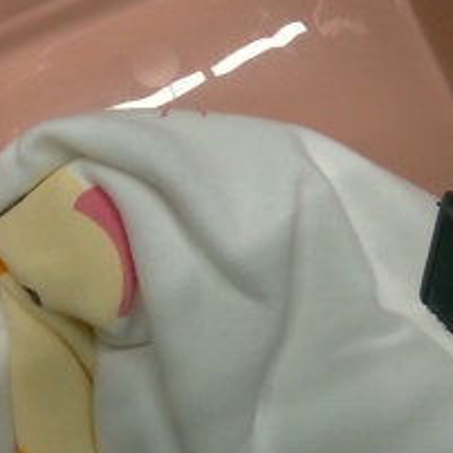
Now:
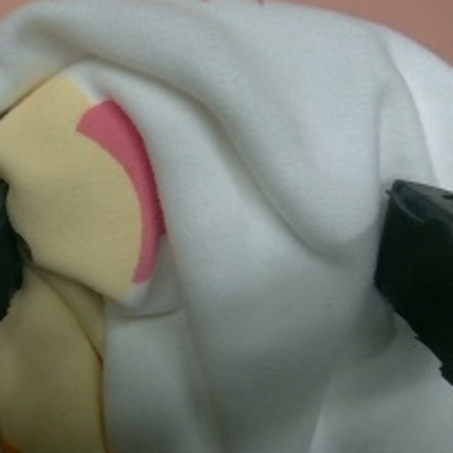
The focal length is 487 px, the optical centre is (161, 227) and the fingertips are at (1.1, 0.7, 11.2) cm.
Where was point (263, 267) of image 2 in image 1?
[207, 304]
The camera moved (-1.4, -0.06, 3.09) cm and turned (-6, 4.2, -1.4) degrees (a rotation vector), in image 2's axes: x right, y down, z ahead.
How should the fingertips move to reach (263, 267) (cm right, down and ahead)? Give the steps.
In image 1: (207, 304)
Lens distortion: small
Without the rotation = (207, 304) rotated by (6, -4.2, 1.4) degrees = (170, 253)
Parallax in x = 170 − 263 = -93 px
Pixels from centre = 170 − 161 = 9 px
Depth = (focal length × move right − pixels from centre × move ahead) ÷ parallax = (487 × (-1.4) − 9 × 3.09) ÷ (-93) = (-681.8 − 27.81) ÷ (-93) = -709.61 ÷ (-93) = 7.6 cm
Right of the camera = (x − centre x) × depth ÷ focal length = (263 − 161) × 7.6 ÷ 487 = 1.6 cm
Down from the camera = (y − centre y) × depth ÷ focal length = (267 − 227) × 7.6 ÷ 487 = 0.6 cm
From the fingertips = (right, down, depth) − fingertips = (1.6, 0.6, 7.6) − (1.1, 0.7, 11.2) = (0.5, -0.1, -3.6) cm
If I closed now, would that point be between the fingertips? maybe
